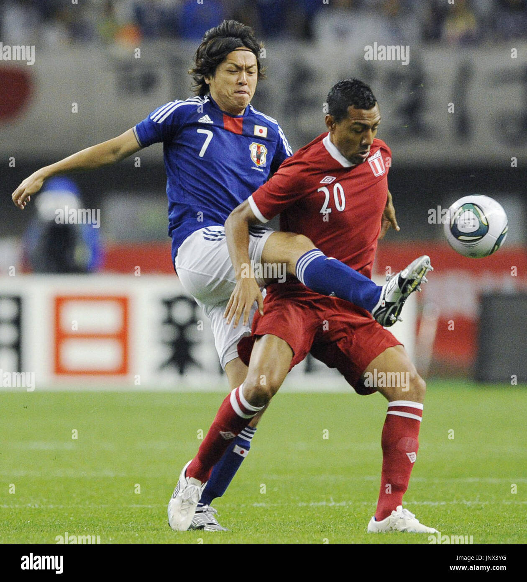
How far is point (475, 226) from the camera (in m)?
4.602
